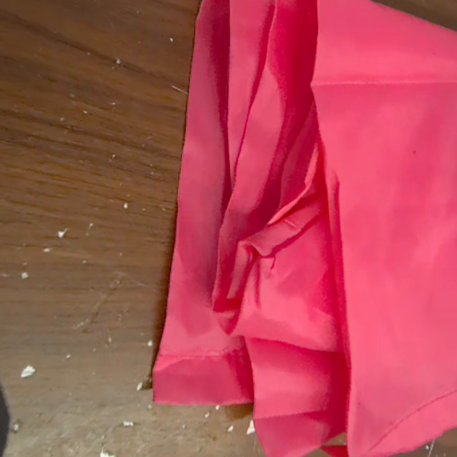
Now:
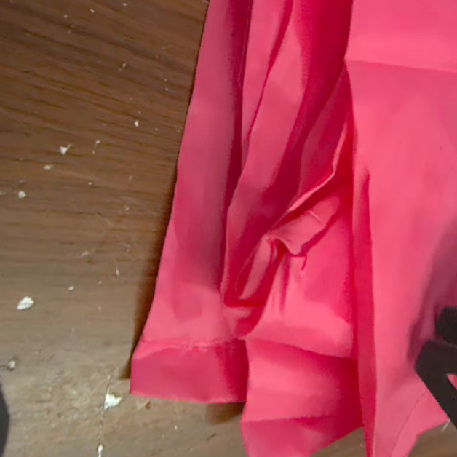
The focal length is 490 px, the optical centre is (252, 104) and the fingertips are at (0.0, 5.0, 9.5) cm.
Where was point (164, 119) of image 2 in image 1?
[150, 200]
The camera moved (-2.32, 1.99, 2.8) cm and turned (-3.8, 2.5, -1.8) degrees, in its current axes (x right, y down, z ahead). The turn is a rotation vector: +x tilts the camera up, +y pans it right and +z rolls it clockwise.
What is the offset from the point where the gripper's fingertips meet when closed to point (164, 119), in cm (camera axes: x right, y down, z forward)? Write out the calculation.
In image 1: (150, 200)
Lens distortion: small, but non-square pixels can throw off triangulation
Depth by eye ≈ 20.9 cm
Right of the camera = (x − centre x) × depth ÷ focal length = (164 − 252) × 20.9 ÷ 490 = -3.8 cm
Down from the camera = (y − centre y) × depth ÷ focal length = (119 − 104) × 20.9 ÷ 490 = 0.6 cm
Offset = (right, down, depth) − fingertips = (-3.8, 0.6, 20.9) − (0.0, 5.0, 9.5) = (-3.8, -4.4, 11.4) cm
Between the fingers? no
